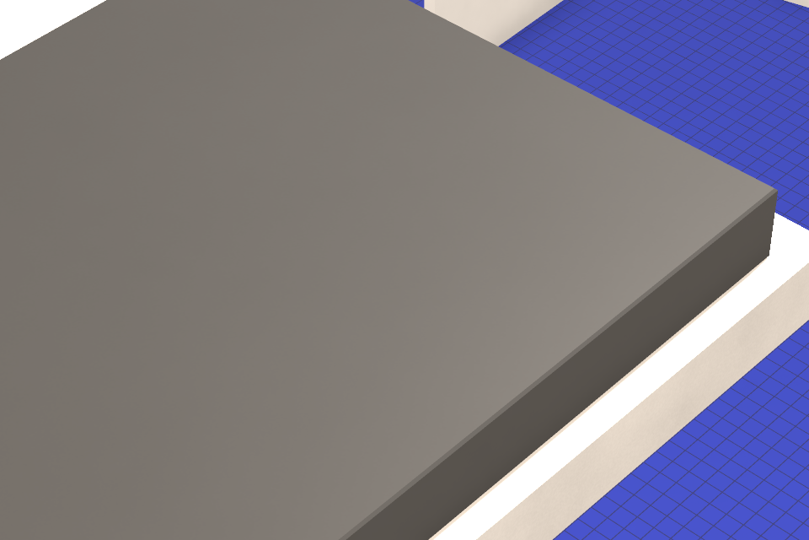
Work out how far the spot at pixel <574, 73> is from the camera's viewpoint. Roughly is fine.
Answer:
2223 millimetres
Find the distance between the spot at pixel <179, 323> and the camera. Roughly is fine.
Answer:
561 millimetres
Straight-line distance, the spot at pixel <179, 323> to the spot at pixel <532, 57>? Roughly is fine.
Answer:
1711 millimetres
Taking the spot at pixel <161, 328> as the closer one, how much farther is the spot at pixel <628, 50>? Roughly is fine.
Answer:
1693 millimetres
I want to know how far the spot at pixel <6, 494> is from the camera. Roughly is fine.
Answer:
517 millimetres
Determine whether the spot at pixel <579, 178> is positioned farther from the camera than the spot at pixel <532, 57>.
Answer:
no
